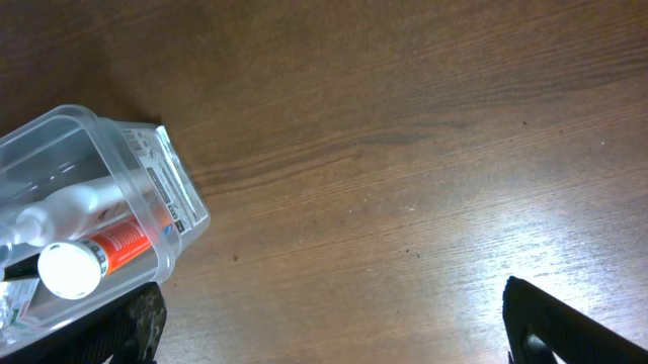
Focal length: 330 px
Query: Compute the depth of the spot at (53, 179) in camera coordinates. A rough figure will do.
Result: about 321 millimeters
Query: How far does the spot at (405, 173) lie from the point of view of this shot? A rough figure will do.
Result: about 295 millimeters
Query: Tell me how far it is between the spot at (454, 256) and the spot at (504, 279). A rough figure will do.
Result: about 52 millimeters
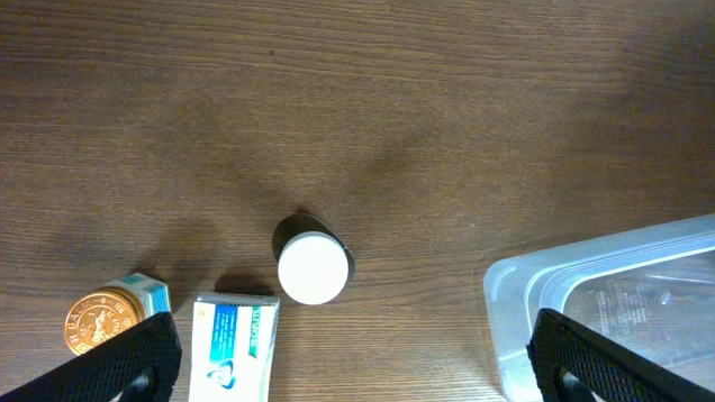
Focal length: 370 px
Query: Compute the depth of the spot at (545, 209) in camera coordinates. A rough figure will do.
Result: about 285 millimeters
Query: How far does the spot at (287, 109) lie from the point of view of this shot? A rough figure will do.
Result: about 266 millimeters
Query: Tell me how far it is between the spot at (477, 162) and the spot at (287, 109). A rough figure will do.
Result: about 149 millimeters
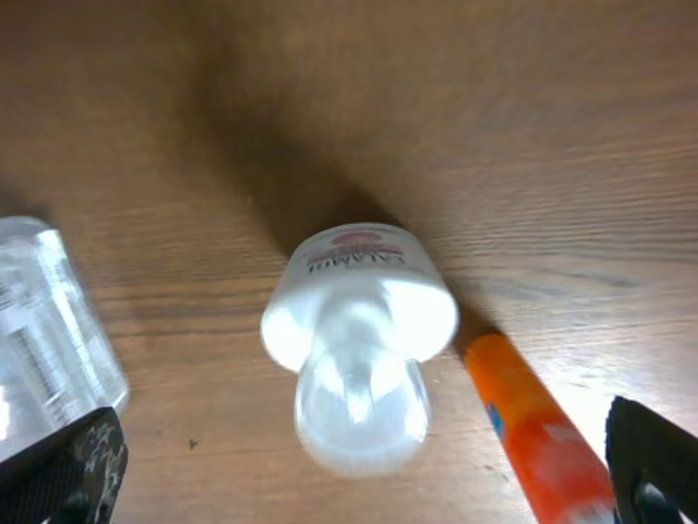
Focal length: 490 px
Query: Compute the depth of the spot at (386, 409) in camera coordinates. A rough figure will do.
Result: about 129 millimeters
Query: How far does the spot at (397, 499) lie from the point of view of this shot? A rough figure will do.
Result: about 279 millimeters
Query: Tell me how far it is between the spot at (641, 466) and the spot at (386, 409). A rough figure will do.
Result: about 61 millimeters
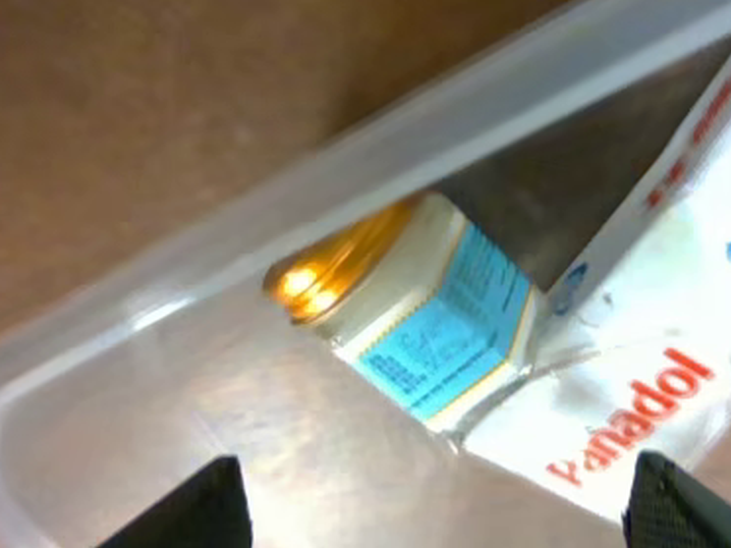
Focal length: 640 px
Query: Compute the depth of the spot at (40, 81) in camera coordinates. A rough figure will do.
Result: about 175 millimeters
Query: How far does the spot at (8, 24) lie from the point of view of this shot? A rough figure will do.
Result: about 170 millimeters
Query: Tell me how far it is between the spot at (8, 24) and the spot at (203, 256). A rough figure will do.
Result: about 74 millimeters
